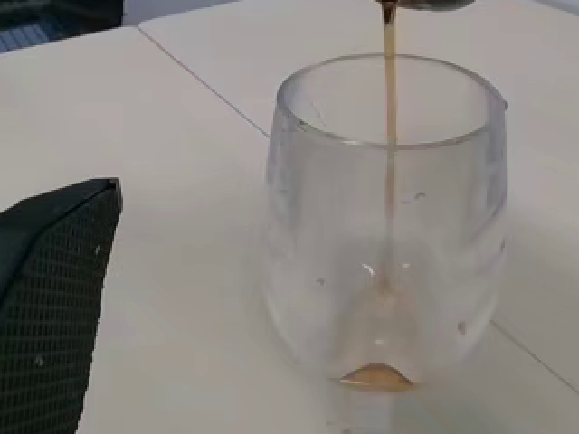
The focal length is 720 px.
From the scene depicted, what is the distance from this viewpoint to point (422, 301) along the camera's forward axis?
198mm

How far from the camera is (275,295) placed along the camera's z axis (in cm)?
21.8

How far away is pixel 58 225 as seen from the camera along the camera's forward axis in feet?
0.263

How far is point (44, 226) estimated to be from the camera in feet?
0.255

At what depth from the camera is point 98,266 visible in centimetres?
9.5

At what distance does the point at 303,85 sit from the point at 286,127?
14 millimetres

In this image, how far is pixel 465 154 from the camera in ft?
0.584

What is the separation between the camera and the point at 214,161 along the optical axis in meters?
0.500

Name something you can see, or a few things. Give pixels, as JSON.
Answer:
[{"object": "wine glass", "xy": [382, 239]}]

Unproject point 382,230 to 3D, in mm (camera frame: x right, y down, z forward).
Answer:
(24, 3, 188)

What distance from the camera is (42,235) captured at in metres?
0.076

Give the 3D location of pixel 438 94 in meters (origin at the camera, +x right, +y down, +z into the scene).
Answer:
(0.042, -0.034, 0.198)
